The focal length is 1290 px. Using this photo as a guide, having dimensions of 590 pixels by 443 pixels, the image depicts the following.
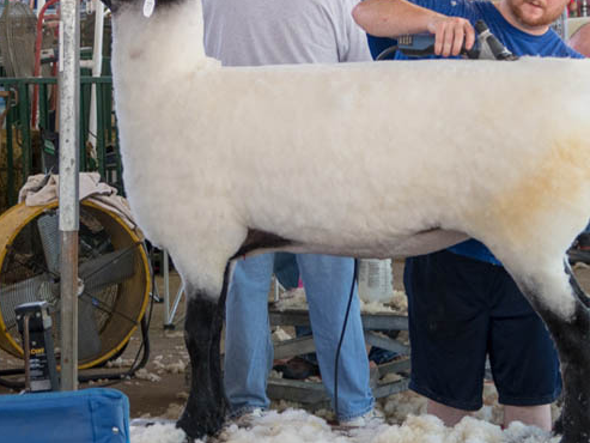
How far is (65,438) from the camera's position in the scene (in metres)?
2.69

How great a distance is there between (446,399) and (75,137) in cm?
156

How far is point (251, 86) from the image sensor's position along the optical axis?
3.35 meters

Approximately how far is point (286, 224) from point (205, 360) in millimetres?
506

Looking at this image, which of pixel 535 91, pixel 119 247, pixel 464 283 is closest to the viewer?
pixel 535 91

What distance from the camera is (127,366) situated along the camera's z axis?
6.62 m

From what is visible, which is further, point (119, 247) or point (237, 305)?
point (119, 247)

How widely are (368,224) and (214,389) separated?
2.35 ft

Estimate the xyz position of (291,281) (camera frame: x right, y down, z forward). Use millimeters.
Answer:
(-17, 272, 5829)

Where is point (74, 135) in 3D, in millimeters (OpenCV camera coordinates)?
(-574, -223, 3346)

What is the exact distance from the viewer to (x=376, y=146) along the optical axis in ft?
10.6

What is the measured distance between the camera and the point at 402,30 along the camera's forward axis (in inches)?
143

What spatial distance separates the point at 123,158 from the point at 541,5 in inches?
48.9

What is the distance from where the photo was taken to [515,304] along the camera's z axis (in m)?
4.02

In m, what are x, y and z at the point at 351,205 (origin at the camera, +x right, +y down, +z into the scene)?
(0.14, -0.04, 3.29)

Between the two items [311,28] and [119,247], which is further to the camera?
[119,247]

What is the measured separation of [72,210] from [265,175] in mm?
539

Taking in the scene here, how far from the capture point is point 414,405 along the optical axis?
5.64m

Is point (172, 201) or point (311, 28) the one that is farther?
point (311, 28)

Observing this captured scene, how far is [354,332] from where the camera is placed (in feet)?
15.4

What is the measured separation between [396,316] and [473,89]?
272 cm

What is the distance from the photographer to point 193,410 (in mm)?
3674

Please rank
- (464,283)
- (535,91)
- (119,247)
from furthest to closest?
(119,247) → (464,283) → (535,91)
